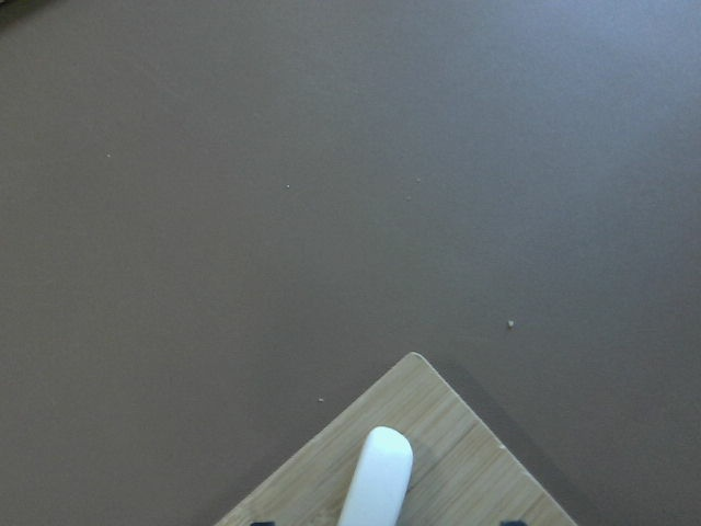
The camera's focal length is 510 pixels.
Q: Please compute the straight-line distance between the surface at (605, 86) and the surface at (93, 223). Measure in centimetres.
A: 25.4 centimetres
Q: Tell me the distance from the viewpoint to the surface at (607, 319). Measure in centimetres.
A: 21.3 centimetres
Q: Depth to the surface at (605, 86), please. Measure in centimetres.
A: 25.8 centimetres
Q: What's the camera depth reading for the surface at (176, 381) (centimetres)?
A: 19.7 centimetres
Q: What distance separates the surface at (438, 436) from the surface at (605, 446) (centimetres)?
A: 6.9 centimetres
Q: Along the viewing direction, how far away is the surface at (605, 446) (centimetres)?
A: 19.4 centimetres
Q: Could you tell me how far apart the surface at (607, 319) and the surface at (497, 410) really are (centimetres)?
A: 6.2 centimetres
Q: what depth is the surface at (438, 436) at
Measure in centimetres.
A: 17.8 centimetres
